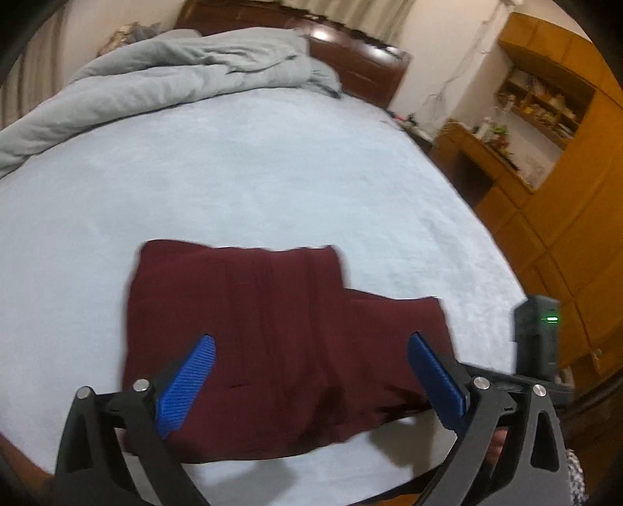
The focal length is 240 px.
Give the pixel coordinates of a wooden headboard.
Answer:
(350, 54)

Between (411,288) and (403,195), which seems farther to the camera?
(403,195)

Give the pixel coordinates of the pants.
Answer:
(272, 343)

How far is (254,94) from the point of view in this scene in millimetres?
836

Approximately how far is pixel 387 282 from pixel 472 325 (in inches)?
8.25

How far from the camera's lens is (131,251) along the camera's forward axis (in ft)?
0.77

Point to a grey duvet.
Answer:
(175, 78)

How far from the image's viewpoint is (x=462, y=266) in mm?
488

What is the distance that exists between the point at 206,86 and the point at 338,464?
1.03 m

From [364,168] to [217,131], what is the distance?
420 millimetres

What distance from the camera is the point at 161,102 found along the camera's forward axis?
19.65 inches

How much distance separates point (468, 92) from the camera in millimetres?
1476

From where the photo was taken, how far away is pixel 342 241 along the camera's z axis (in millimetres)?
396

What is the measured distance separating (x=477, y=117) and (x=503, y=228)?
4.378 ft

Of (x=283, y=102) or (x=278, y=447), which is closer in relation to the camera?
(x=278, y=447)

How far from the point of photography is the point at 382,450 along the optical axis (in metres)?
0.20

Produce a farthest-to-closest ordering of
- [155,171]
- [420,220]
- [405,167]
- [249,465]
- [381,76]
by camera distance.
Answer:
1. [381,76]
2. [405,167]
3. [420,220]
4. [155,171]
5. [249,465]

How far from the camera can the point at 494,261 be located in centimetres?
60.0

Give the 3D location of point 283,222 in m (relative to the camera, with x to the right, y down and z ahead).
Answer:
(-0.044, -0.067, 0.381)

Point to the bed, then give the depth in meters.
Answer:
[272,175], 0.463 meters

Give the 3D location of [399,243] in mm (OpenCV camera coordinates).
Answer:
(175, -41, 449)
